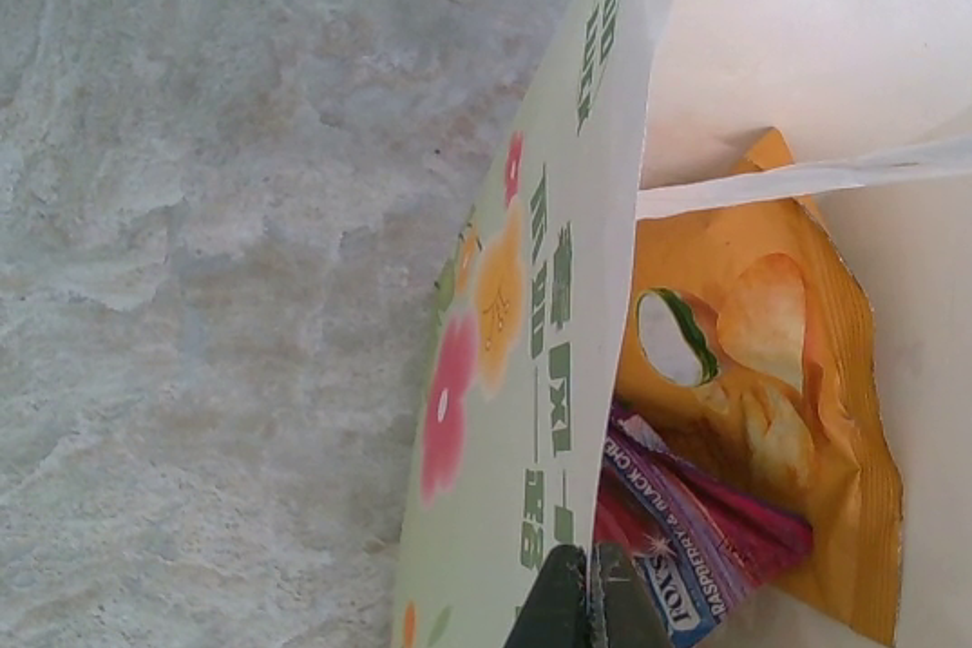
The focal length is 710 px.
How much more forward travel do the fingers need to be level with the orange packet at 797,408? Measure in inches. Leave out the unit. 4.7
Tell me the sideways offset of the orange packet at 797,408 relative to the end effector. Measure in inches. Leave out the unit. Positive means right. +2.7
